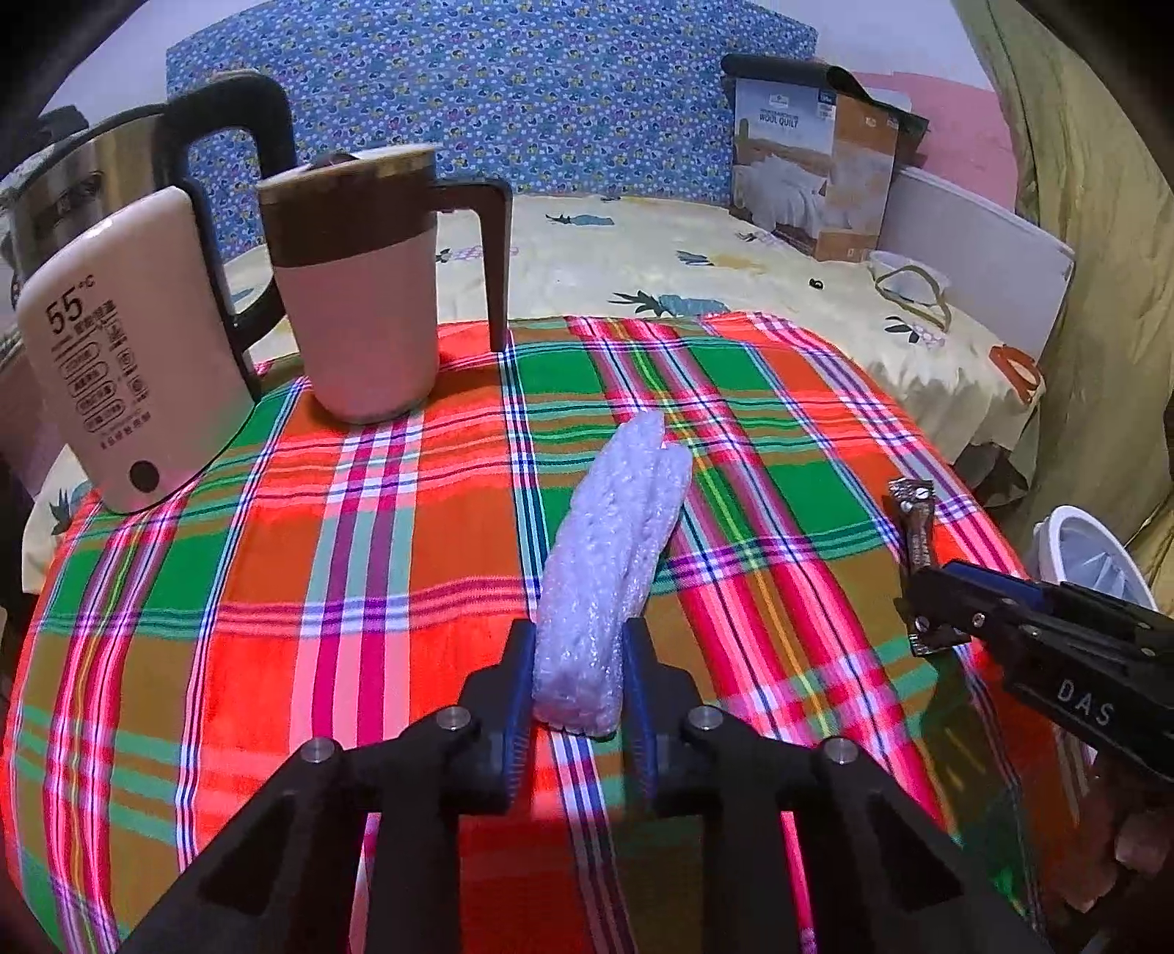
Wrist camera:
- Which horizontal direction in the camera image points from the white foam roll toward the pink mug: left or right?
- Left
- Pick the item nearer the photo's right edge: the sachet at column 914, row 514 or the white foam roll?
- The sachet
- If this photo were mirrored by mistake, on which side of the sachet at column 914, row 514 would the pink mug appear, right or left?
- Right
